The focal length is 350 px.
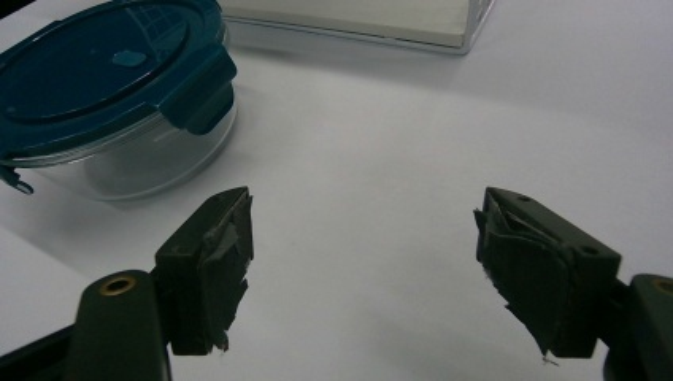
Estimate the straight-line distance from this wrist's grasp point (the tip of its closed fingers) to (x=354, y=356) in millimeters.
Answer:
70

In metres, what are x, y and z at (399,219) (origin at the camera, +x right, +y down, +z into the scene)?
(0.033, 0.015, 0.179)

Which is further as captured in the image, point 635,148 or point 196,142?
point 196,142

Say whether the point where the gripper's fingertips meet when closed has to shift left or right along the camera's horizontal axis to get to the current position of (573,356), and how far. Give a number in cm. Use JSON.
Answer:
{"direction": "right", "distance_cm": 3.9}

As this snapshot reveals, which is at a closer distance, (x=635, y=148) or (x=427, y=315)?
(x=427, y=315)

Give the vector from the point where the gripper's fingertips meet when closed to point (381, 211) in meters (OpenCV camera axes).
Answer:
(0.015, 0.005, 0.070)

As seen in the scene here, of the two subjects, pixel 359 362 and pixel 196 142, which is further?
pixel 196 142

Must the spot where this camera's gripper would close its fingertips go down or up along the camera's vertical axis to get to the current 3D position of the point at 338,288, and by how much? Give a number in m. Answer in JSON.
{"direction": "down", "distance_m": 0.039}

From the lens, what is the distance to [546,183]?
0.18 meters

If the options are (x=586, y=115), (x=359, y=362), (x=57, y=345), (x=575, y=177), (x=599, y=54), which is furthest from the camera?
(x=599, y=54)

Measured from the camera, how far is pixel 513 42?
0.25 meters

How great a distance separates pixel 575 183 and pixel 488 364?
104 mm

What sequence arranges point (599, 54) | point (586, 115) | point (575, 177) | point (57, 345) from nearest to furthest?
point (57, 345) < point (575, 177) < point (586, 115) < point (599, 54)

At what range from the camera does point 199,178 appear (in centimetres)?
21.8

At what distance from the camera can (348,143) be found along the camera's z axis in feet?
0.71

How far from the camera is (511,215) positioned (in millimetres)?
83

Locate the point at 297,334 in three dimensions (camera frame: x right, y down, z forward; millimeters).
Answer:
(-17, 64, 152)

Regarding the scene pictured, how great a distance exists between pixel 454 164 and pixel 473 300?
0.08 metres

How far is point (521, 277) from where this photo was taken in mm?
79

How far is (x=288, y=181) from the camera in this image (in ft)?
0.67

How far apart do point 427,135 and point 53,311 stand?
0.741 feet

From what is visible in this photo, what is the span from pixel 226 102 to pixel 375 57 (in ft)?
0.42

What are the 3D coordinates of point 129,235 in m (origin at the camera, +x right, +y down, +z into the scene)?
(-0.119, 0.026, 0.198)

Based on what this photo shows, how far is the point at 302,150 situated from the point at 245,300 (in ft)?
0.32

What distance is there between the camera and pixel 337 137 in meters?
0.22

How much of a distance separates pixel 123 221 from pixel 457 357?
195 mm

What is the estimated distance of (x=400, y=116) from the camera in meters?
0.22
